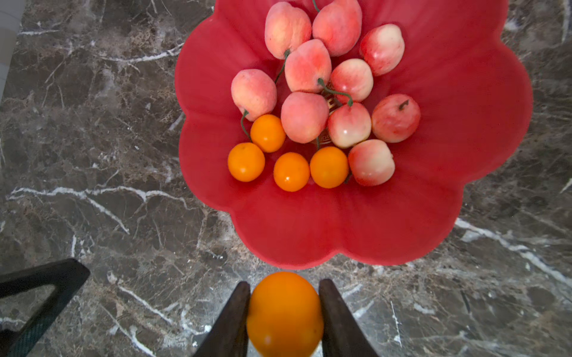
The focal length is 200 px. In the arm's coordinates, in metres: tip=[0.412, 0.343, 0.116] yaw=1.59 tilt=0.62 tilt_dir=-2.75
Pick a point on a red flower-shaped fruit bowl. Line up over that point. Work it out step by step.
Red flower-shaped fruit bowl: at (371, 234)
Going straight down, the gripper lands at: (286, 291)
Error right in the picture: about 0.047 m
Error up in the picture: about 0.017 m
Picture right, in the arm's axes = (cos(yaw), sin(yaw)) = (cos(1.59), sin(1.59)) = (-0.019, 1.000)
Picture up, in the arm's axes = (-sin(yaw), cos(yaw)) = (-1.000, -0.019)
Move = error right * picture right + error up * picture up = 0.047 * (-0.019, 1.000) + 0.017 * (-1.000, -0.019) = (-0.018, 0.047) m
New position = tip + move = (0.412, 0.343) + (-0.018, 0.047) = (0.394, 0.390) m
Distance to move = sqrt((-0.018)^2 + 0.047^2) = 0.050 m
Lined up before the move (within 0.02 m)? 0.050 >= 0.02, so no
